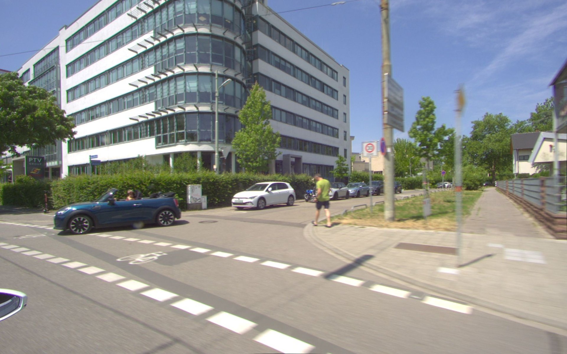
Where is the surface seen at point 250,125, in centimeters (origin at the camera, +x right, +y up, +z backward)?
(-260, 422, -2243)

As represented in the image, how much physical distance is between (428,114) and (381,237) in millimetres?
12359

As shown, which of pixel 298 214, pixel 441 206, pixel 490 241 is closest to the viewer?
pixel 490 241

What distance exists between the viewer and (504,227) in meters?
8.59

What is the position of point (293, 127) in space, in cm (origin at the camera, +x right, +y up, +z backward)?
(125, 688, -3777)

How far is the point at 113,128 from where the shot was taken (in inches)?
1205

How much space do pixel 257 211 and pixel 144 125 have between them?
59.5ft

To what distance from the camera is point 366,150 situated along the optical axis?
495 inches

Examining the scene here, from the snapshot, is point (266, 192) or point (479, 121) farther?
point (479, 121)

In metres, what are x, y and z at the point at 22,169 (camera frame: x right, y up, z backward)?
(-38.80, 1.86, -43.01)

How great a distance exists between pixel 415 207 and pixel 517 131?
7984cm

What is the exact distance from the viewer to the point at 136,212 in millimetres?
9790

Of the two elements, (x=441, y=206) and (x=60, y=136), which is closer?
(x=441, y=206)

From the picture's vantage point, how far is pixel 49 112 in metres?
17.9

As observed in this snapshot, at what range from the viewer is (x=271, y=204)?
16.1m

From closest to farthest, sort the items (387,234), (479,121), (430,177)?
(387,234), (430,177), (479,121)

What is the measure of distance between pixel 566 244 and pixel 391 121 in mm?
4969

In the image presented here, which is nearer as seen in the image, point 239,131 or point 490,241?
point 490,241

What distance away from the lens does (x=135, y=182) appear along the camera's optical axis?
14.6 meters

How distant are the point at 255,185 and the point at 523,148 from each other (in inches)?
2475

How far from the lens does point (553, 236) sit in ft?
23.2

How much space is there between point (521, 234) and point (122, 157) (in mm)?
31628

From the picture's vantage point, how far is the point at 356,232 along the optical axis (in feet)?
27.3
